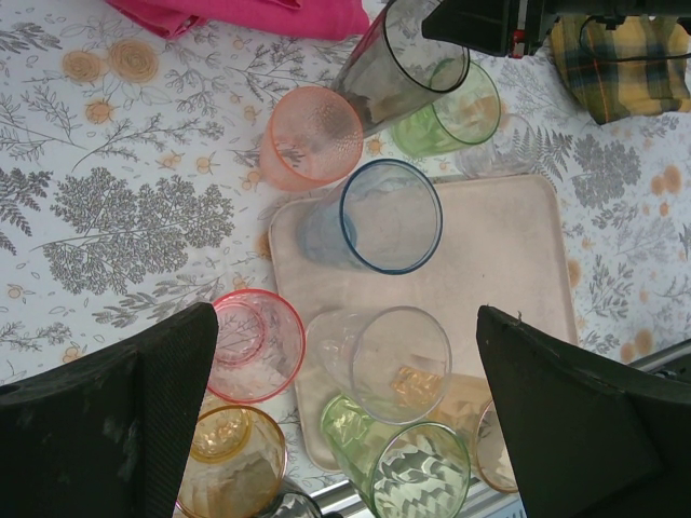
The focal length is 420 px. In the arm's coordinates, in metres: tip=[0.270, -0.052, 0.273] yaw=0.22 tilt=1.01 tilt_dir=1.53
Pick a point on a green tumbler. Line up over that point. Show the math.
Green tumbler: pixel (405, 469)
Where the gripper would land: (239, 303)
Offset right in the picture ≈ 0.100 m
Offset up in the picture ≈ -0.117 m
Picture right, in the arm's axes = (cos(yaw), sin(yaw)) = (cos(0.22), sin(0.22)) = (0.976, 0.218)
Picture up, in the arm's axes = (-sin(yaw), cos(yaw)) = (-0.218, 0.976)
Move = offset right · picture right + offset up · picture up = 0.100 · (0.976, 0.218) + (-0.117) · (-0.218, 0.976) = (0.123, -0.092) m
Goal = tip + move = (0.270, -0.052) + (0.123, -0.092) = (0.393, -0.144) m
Distance to move = √(0.123² + (-0.092)²) = 0.154 m
Already lined up (within 0.02 m)? 0.154 ≥ 0.02, so no
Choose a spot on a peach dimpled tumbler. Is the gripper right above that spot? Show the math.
Peach dimpled tumbler: pixel (313, 136)
Where the gripper would land: (239, 303)
Offset right in the picture ≈ 0.065 m
Offset up in the picture ≈ 0.163 m
Picture right, in the arm's axes = (cos(yaw), sin(yaw)) = (cos(0.22), sin(0.22)) = (0.976, 0.218)
Picture up, in the arm's axes = (-sin(yaw), cos(yaw)) = (-0.218, 0.976)
Move = offset right · picture right + offset up · picture up = 0.065 · (0.976, 0.218) + 0.163 · (-0.218, 0.976) = (0.028, 0.173) m
Goal = tip + move = (0.270, -0.052) + (0.028, 0.173) = (0.298, 0.121) m
Distance to move = √(0.028² + 0.173²) = 0.175 m
Lined up (within 0.02 m)? 0.175 ≥ 0.02, so no
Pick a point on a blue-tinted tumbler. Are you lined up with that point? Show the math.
Blue-tinted tumbler: pixel (388, 216)
Where the gripper would land: (239, 303)
Offset right in the picture ≈ 0.110 m
Offset up in the picture ≈ 0.075 m
Picture right, in the arm's axes = (cos(yaw), sin(yaw)) = (cos(0.22), sin(0.22)) = (0.976, 0.218)
Picture up, in the arm's axes = (-sin(yaw), cos(yaw)) = (-0.218, 0.976)
Move = offset right · picture right + offset up · picture up = 0.110 · (0.976, 0.218) + 0.075 · (-0.218, 0.976) = (0.091, 0.097) m
Goal = tip + move = (0.270, -0.052) + (0.091, 0.097) = (0.361, 0.045) m
Distance to move = √(0.091² + 0.097²) = 0.133 m
Lined up (within 0.02 m)? 0.133 ≥ 0.02, so no
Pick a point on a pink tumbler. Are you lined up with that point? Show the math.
Pink tumbler: pixel (255, 342)
Where the gripper would land: (239, 303)
Offset right in the picture ≈ 0.015 m
Offset up in the picture ≈ -0.036 m
Picture right, in the arm's axes = (cos(yaw), sin(yaw)) = (cos(0.22), sin(0.22)) = (0.976, 0.218)
Picture up, in the arm's axes = (-sin(yaw), cos(yaw)) = (-0.218, 0.976)
Move = offset right · picture right + offset up · picture up = 0.015 · (0.976, 0.218) + (-0.036) · (-0.218, 0.976) = (0.022, -0.032) m
Goal = tip + move = (0.270, -0.052) + (0.022, -0.032) = (0.292, -0.084) m
Distance to move = √(0.022² + (-0.032)²) = 0.039 m
Lined up (within 0.02 m)? 0.039 ≥ 0.02, so no
